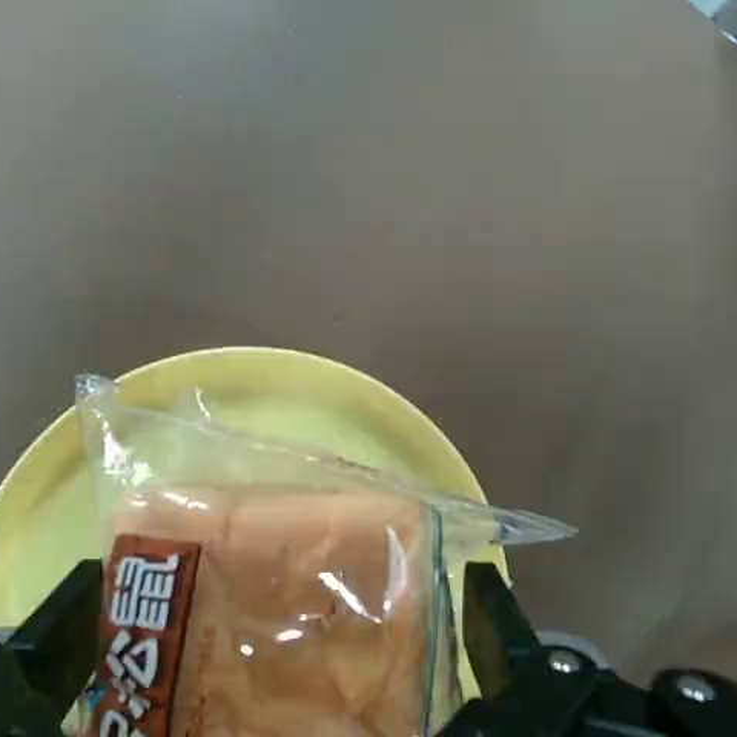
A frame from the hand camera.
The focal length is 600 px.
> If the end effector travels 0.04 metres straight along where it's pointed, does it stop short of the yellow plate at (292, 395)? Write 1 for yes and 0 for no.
1
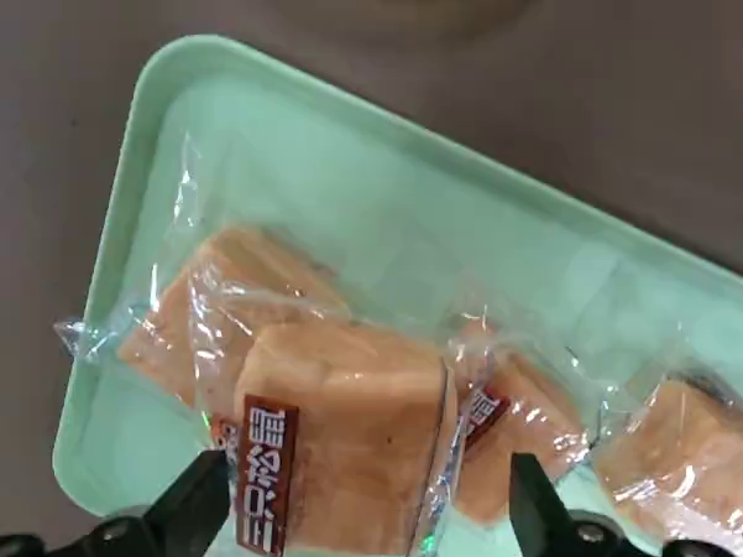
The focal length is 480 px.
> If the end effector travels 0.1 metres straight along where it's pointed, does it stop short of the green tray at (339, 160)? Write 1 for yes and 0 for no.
0
